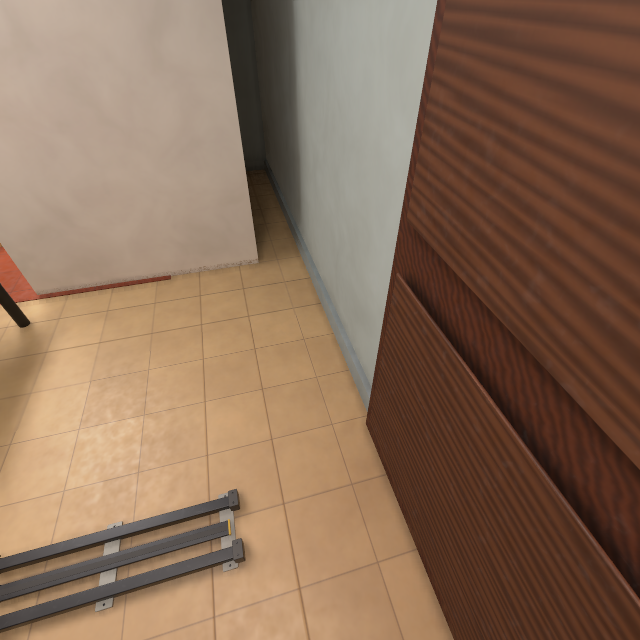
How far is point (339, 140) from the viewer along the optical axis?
5.431 feet

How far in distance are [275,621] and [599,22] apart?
175.6 cm

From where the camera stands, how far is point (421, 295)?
101.3 cm

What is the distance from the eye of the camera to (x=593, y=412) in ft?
1.667

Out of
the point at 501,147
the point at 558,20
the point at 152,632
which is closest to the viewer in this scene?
the point at 558,20

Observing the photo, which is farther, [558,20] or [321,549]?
[321,549]

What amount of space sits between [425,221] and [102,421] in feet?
6.256

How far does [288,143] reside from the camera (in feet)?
9.335

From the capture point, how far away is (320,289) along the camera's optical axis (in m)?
2.508

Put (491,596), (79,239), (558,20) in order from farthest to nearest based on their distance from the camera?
1. (79,239)
2. (491,596)
3. (558,20)

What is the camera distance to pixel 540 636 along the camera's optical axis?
71.7 cm

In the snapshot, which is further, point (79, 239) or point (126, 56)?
point (79, 239)

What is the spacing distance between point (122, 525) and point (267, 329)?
4.236ft

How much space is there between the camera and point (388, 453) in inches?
57.52

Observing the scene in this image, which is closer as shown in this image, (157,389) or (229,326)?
(157,389)

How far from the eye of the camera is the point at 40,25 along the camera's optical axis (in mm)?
1717

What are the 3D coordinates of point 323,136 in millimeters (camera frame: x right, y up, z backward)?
(19, 983, -1889)

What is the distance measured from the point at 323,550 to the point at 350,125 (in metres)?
1.770

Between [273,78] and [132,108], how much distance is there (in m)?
1.413

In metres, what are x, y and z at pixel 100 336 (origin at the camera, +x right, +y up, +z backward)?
(-1.449, -0.109, -2.328)

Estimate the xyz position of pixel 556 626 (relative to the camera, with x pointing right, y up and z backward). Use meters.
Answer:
(0.447, -0.579, -0.666)

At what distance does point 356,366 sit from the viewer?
6.492 ft

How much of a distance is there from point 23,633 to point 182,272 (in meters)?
2.161
